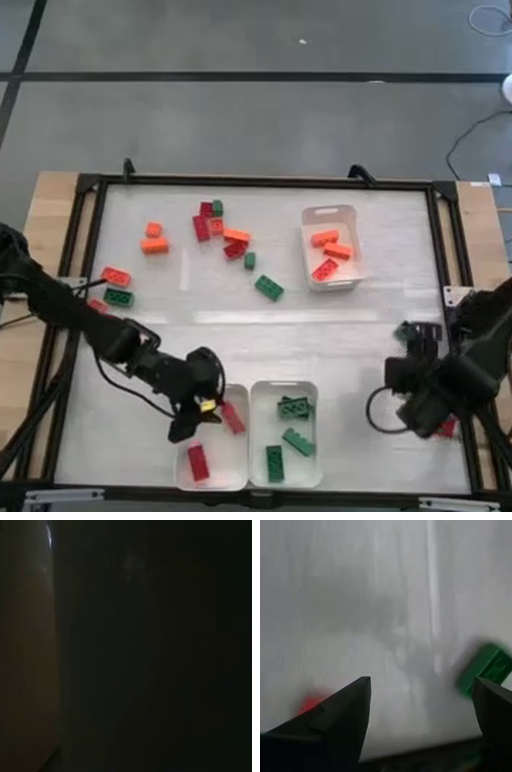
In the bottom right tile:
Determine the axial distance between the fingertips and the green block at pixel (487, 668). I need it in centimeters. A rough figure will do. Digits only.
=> 12
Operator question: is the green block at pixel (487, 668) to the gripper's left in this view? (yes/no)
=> No.
